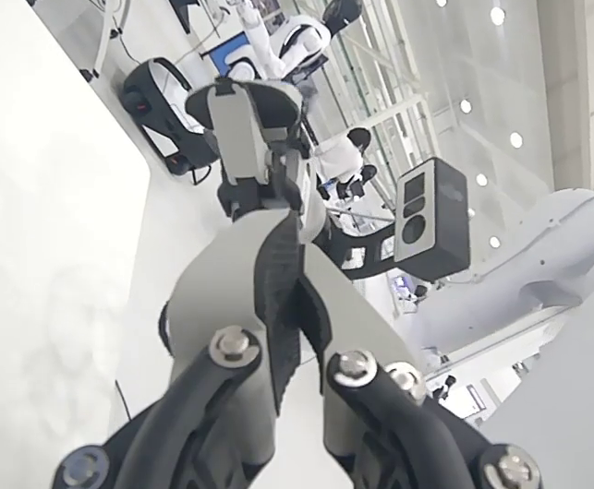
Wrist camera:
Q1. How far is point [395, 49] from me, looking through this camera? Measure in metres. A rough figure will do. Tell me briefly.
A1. Somewhere near 5.7m.

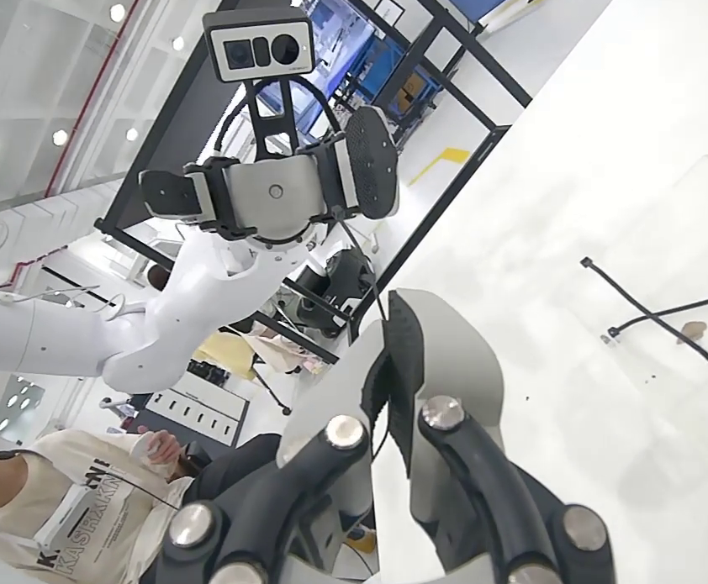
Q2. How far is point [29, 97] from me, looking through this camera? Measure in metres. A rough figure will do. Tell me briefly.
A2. Somewhere near 3.2m.

